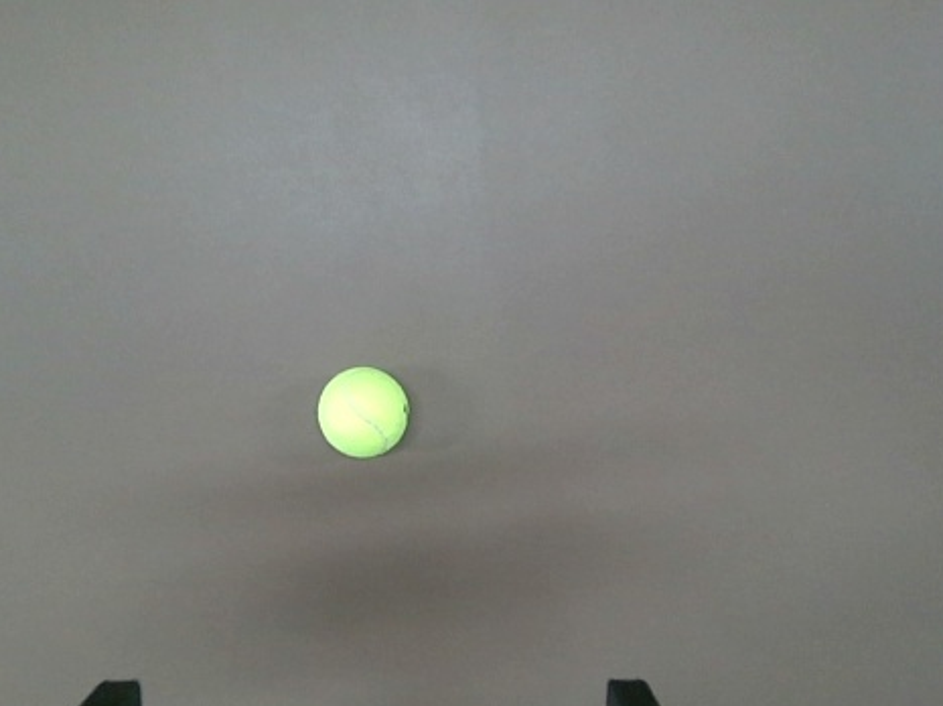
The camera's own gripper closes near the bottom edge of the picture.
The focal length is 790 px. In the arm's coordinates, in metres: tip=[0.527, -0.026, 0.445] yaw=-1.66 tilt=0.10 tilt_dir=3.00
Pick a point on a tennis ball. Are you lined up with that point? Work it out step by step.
Tennis ball: at (364, 408)
Where the gripper would land: (414, 372)
Gap right in the picture ≈ -0.035 m
Gap up in the picture ≈ -0.016 m
Picture right, in the arm's axes = (cos(yaw), sin(yaw)) = (cos(-1.66), sin(-1.66)) = (-0.089, -0.996)
Picture up, in the arm's axes = (-sin(yaw), cos(yaw)) = (0.996, -0.089)
Move = gap right × picture right + gap up × picture up = -0.035 × (-0.089, -0.996) + (-0.016) × (0.996, -0.089) = (-0.013, 0.036) m
New position = tip + move = (0.527, -0.026) + (-0.013, 0.036) = (0.514, 0.010) m
Length of the move = √((-0.013)² + 0.036²) = 0.038 m
Lined up (within 0.02 m)? 0.038 ≥ 0.02, so no
